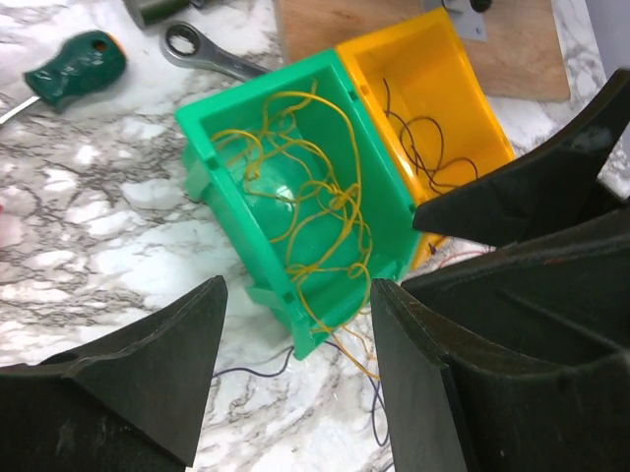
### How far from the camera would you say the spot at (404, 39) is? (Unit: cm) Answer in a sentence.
In this image, the depth of the spot at (404, 39) is roughly 30.2 centimeters.

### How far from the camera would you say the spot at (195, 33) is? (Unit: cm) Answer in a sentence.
In this image, the depth of the spot at (195, 33) is roughly 29.4 centimeters.

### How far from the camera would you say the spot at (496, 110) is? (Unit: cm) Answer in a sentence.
In this image, the depth of the spot at (496, 110) is roughly 47.4 centimeters.

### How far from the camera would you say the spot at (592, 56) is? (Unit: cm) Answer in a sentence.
In this image, the depth of the spot at (592, 56) is roughly 61.0 centimeters.

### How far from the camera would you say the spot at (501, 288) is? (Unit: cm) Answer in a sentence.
In this image, the depth of the spot at (501, 288) is roughly 13.0 centimeters.

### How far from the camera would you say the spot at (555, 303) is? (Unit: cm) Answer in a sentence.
In this image, the depth of the spot at (555, 303) is roughly 12.6 centimeters.

